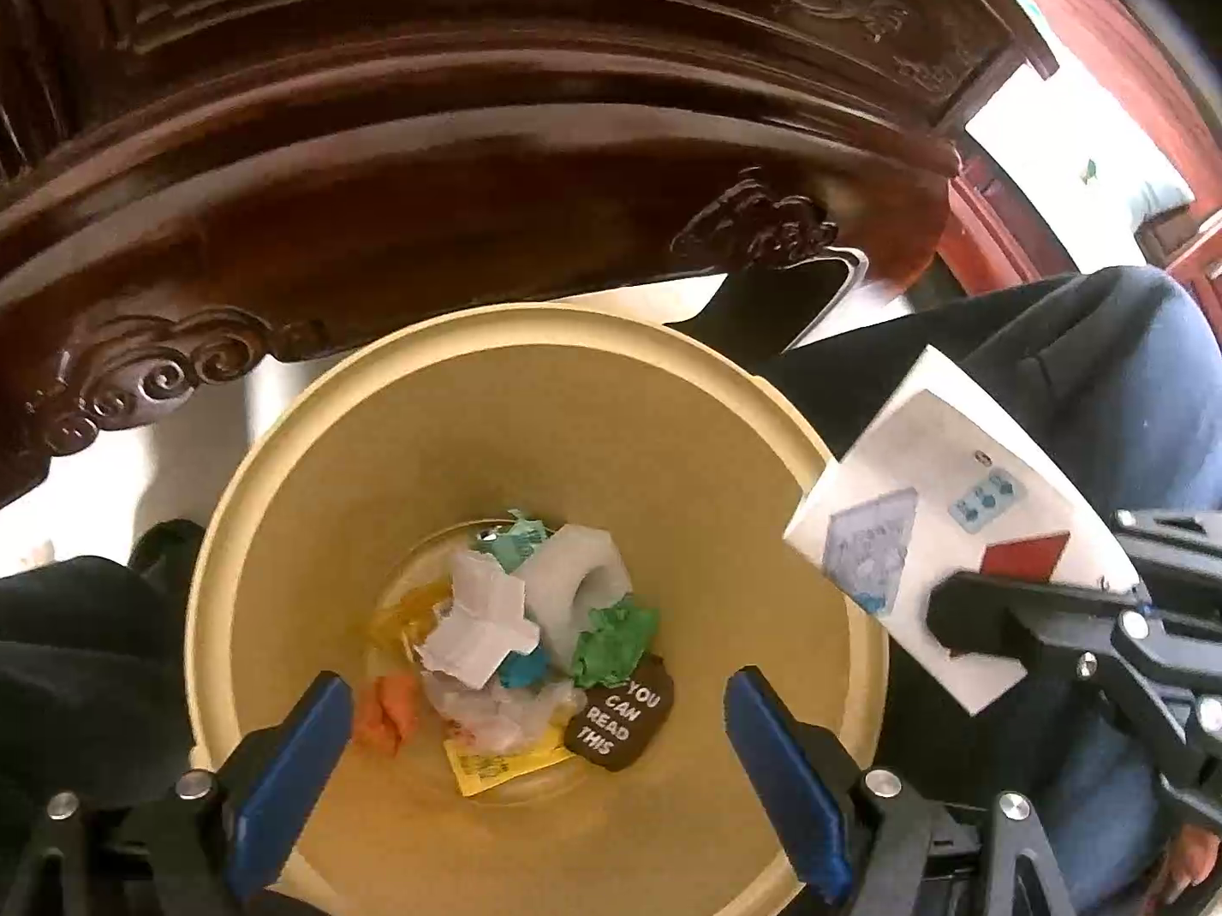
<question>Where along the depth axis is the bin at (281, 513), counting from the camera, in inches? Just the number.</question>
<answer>7.2</answer>
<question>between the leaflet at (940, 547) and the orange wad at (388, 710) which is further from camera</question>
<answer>orange wad</answer>
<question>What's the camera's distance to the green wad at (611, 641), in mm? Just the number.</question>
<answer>379</answer>
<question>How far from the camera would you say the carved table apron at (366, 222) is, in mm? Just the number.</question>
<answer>149</answer>
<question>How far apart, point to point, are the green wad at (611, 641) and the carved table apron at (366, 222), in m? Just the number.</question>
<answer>0.315</answer>
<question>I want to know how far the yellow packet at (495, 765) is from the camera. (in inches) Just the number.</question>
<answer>14.6</answer>
